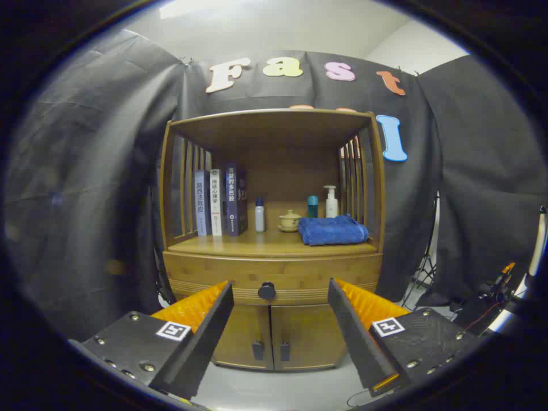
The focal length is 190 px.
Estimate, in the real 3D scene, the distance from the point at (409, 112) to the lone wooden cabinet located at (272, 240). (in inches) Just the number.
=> 46
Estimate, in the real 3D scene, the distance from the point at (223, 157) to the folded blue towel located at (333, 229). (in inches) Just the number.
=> 22
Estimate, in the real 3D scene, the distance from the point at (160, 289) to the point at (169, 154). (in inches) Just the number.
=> 33
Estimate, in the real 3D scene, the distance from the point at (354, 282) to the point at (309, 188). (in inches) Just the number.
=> 18
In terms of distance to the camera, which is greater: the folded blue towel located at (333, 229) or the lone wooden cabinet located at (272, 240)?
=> lone wooden cabinet
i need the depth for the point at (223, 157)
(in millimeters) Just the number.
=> 765
